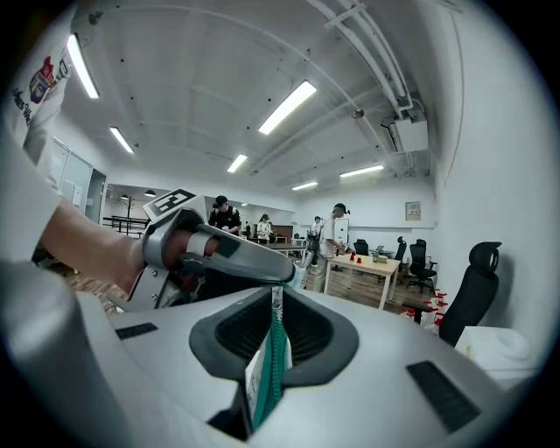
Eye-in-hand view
Between the surface at (x=366, y=252) and the surface at (x=273, y=192), the object deeper in the scene is the surface at (x=273, y=192).
The distance from the camera to the surface at (x=287, y=229) is 6.96 metres.
The surface at (x=176, y=125) is at a depth of 2.73 metres.
The distance from the camera to the surface at (x=286, y=194) is 6.52 metres.
In terms of distance to the camera, between the surface at (x=315, y=136) and the surface at (x=323, y=275) the larger belongs to the surface at (x=315, y=136).
As the crow flies, the surface at (x=323, y=275) to the surface at (x=273, y=192) is 4.77 metres.
